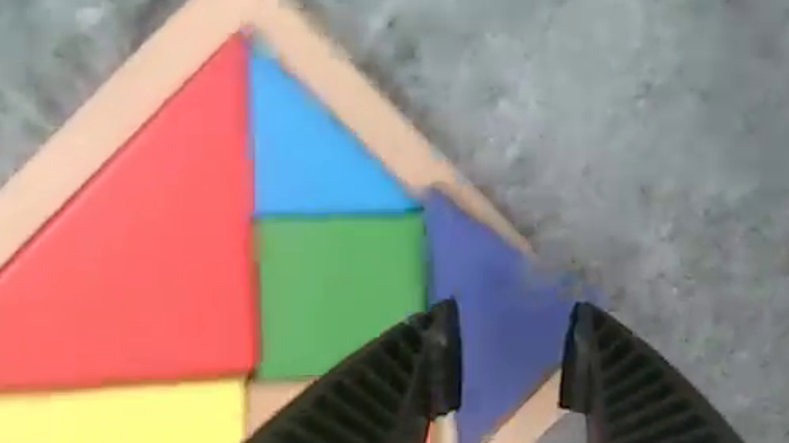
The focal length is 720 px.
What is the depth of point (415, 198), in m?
0.159
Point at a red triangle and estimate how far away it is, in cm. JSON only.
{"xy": [132, 288], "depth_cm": 14.6}
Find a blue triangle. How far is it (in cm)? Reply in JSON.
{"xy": [313, 170], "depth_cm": 15.1}
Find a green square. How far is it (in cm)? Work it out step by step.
Position in the image: (342, 277)
Edge pixels: (260, 298), (424, 295)
Size in pixels = √((424 - 260)² + (298 - 295)²) = 164 px
Real size ≈ 3.5 cm
Distance from the camera = focal length × real size / size in pixels = 720 × 3.5 / 164 = 15.4 cm
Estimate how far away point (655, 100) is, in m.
0.175
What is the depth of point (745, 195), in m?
0.187
